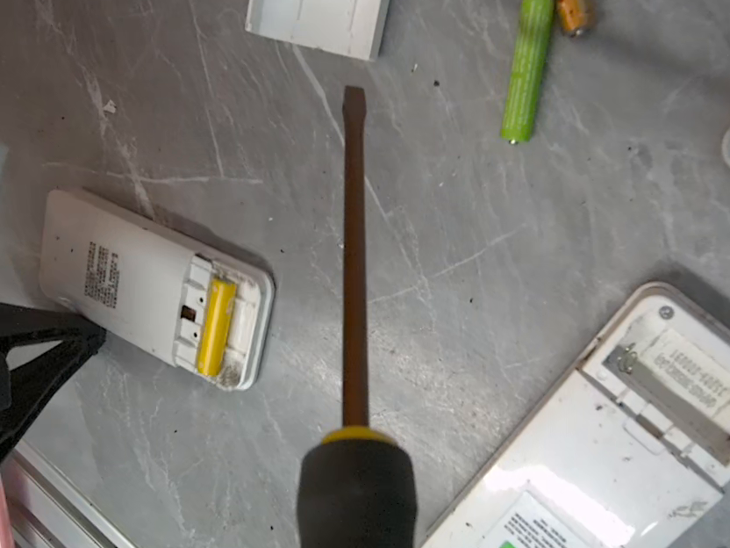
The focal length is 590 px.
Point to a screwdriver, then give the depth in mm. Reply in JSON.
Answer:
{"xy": [354, 256], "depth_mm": 125}

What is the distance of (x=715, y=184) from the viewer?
0.601 feet

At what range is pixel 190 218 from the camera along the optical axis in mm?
271

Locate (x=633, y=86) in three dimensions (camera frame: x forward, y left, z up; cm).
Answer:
(18.9, -8.5, 5.6)

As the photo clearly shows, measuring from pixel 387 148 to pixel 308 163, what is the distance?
35 millimetres

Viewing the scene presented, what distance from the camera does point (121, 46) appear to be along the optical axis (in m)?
0.273

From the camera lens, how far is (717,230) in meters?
0.185

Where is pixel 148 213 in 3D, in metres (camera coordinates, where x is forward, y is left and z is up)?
(0.280, 0.103, 0.027)

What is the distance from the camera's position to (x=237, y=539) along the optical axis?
28.8 centimetres

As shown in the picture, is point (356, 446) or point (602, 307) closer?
point (356, 446)

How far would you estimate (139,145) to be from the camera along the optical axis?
27.7 cm

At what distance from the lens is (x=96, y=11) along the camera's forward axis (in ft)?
0.905

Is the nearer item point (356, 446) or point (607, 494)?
point (356, 446)

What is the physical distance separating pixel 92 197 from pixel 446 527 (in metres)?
0.219

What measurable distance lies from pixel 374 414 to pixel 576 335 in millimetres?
87

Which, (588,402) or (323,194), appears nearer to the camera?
(588,402)

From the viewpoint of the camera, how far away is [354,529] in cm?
8.4

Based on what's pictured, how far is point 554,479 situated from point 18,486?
1.069ft
